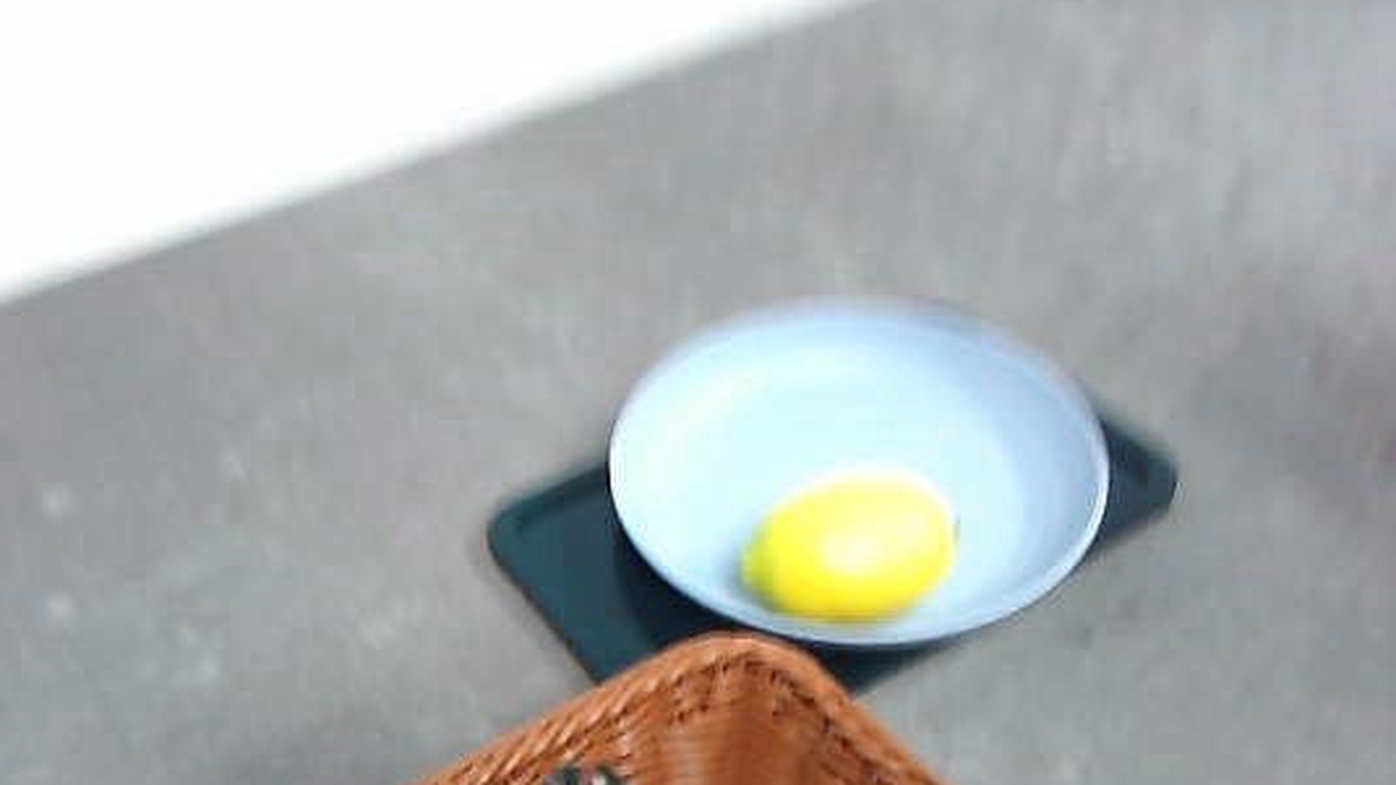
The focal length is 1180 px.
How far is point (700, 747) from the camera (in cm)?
39.9
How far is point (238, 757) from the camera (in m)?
0.457
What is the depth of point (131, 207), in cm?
70.6
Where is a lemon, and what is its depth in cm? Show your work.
Location: (862, 541)
Opposite edges: (750, 543), (953, 543)
Size in pixels = 953 - 750 = 203 px
True size ≈ 7.8 cm
Depth = focal length · true size / size in pixels = 1180 · 7.8 / 203 = 45.3 cm
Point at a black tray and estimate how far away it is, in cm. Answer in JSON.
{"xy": [559, 546], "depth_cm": 52.2}
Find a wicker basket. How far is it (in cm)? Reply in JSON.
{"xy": [739, 741], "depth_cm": 40.0}
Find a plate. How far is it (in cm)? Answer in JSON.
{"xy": [776, 397], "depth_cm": 58.0}
